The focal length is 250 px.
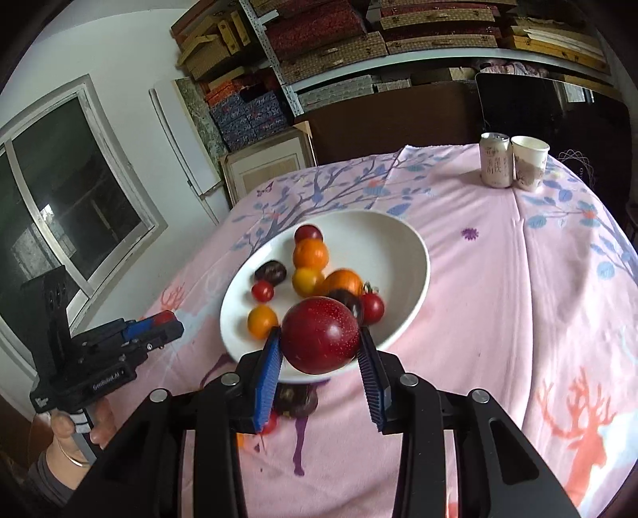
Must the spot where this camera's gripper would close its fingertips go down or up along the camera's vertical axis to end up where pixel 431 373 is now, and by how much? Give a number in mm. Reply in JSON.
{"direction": "down", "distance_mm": 52}

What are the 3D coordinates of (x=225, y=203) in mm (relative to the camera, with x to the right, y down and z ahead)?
(-659, -471, 1555)

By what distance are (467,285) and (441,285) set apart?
0.030m

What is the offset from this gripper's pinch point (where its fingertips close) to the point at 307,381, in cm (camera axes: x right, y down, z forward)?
(-1.2, 5.4, 5.7)

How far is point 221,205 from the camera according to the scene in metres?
1.531

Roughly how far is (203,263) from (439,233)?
44.5 cm

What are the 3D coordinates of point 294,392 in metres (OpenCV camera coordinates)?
(-0.023, 0.107, 0.197)

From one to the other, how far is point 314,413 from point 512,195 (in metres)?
0.428

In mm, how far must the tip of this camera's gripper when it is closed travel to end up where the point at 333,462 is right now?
122

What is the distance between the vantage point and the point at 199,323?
34.3 centimetres

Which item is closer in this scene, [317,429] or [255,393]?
[255,393]

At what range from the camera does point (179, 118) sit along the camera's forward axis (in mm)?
1111

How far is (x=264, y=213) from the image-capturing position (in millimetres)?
564

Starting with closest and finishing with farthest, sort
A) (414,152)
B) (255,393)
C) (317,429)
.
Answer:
(255,393) → (317,429) → (414,152)

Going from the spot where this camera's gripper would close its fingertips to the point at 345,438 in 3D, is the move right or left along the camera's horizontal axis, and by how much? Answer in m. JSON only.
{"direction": "right", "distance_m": 0.020}

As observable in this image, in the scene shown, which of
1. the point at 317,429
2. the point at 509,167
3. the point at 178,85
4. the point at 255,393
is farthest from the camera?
the point at 178,85

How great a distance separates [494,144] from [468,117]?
792mm

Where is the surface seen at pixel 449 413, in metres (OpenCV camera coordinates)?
(0.041, 0.045, 0.061)

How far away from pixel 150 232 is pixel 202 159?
571mm

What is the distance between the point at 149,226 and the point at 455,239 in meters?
1.496

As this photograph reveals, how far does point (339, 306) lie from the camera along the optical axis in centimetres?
12.0

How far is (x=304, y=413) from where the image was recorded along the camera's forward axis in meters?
0.186

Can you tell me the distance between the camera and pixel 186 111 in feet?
3.746

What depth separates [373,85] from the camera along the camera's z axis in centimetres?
93.7

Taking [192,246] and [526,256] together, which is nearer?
[526,256]

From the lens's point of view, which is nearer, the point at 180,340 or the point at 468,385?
the point at 468,385

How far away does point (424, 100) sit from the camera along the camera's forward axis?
83.5cm
